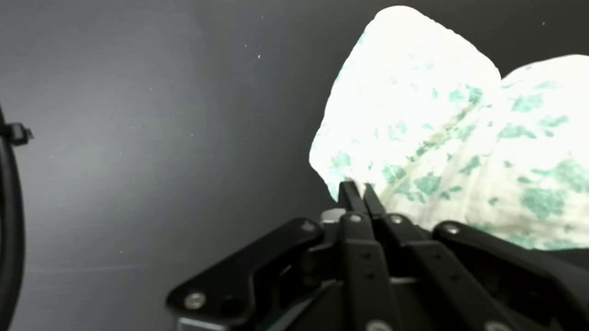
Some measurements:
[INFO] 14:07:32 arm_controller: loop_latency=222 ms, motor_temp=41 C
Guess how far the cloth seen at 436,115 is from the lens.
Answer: 17.4 cm
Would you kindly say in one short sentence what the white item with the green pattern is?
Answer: It is a piece of patterned cloth.
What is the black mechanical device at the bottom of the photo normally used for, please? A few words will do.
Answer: Gripping and picking up objects
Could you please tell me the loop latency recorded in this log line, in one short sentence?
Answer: The loop latency recorded is 222 ms.
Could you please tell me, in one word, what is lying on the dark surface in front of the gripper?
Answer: Cloth
